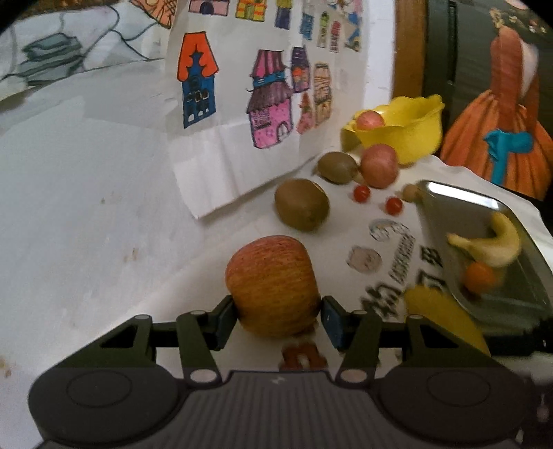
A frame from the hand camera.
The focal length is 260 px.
With equal real widths, which would appear wider in the image: the brown kiwi or the red-yellow apple? Format: JSON
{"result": "the red-yellow apple"}

Rejecting the object shown higher in the frame, which of the red-yellow apple or the brown kiwi would be chosen? Format: JSON
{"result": "the red-yellow apple"}

